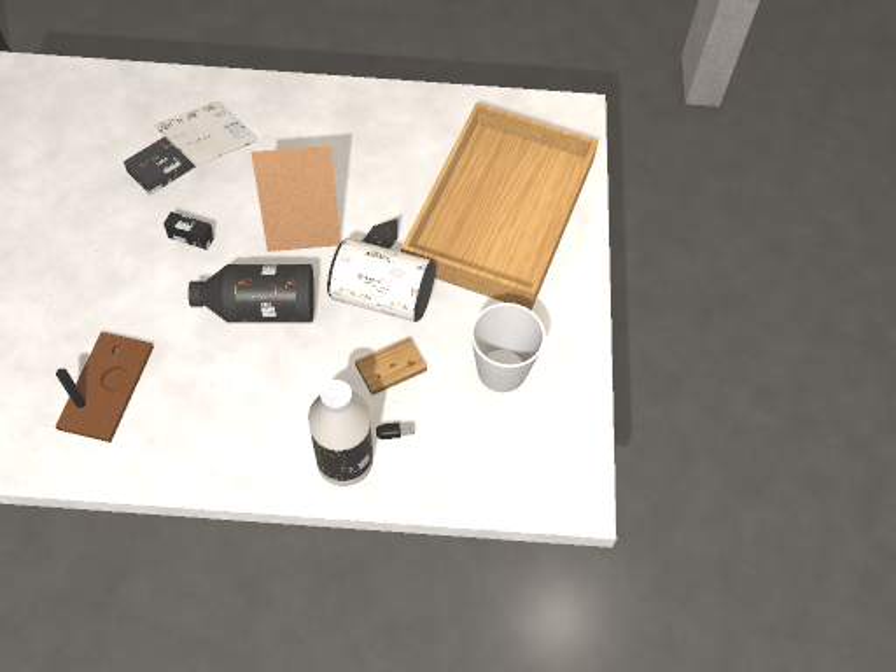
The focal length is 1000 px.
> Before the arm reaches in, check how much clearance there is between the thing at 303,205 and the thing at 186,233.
6 cm.
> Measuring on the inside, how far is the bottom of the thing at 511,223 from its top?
3 cm.
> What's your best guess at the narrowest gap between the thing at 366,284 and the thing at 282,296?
2 cm.
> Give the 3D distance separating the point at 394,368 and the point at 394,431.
8 cm.
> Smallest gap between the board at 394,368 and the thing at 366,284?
2 cm.
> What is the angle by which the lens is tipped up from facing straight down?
31°.
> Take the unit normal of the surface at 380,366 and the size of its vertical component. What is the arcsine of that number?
89°.
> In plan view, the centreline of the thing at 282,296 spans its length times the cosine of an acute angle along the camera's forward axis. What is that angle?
85°.
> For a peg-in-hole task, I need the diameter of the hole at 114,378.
3 cm.
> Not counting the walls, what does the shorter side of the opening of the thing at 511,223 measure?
16 cm.
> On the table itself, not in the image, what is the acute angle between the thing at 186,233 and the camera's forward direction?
74°.
